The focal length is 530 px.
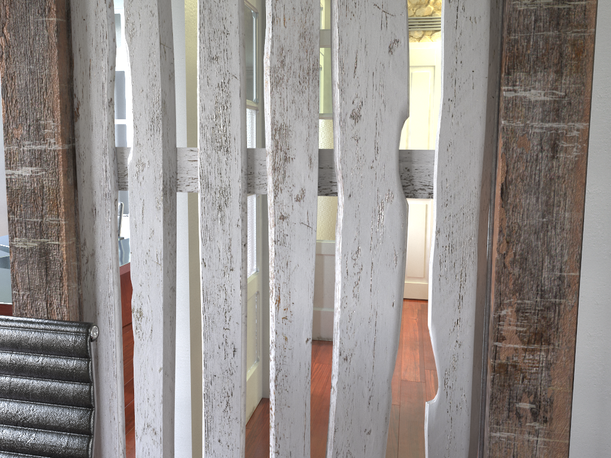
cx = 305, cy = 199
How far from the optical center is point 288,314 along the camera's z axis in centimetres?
137

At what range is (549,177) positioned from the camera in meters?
1.17

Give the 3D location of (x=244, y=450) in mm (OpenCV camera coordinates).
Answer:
(-168, 688, 1448)

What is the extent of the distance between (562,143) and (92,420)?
3.82 ft

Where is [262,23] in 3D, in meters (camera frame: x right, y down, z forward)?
(-0.22, -0.91, 2.73)

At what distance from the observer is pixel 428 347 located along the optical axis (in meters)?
3.68

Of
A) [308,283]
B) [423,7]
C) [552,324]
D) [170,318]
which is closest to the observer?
[552,324]

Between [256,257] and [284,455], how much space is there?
145cm

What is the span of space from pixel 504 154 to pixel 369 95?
0.34m

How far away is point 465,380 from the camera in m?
1.30

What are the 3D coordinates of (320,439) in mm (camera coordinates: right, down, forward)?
(73, 1149, 2525)

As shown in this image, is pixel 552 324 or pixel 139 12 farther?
pixel 139 12

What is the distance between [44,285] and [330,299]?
8.30ft

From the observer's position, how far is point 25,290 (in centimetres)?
146

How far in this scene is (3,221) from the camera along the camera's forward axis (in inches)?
193

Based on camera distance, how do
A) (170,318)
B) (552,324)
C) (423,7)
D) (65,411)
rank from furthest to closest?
(423,7) → (170,318) → (552,324) → (65,411)

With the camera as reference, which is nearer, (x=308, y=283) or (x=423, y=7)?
(x=308, y=283)

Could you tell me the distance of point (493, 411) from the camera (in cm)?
125

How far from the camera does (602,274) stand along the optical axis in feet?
3.84

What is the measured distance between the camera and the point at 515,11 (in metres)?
1.15

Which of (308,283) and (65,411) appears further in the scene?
(308,283)

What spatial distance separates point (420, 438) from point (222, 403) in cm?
148

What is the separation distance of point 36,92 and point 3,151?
13.3 ft
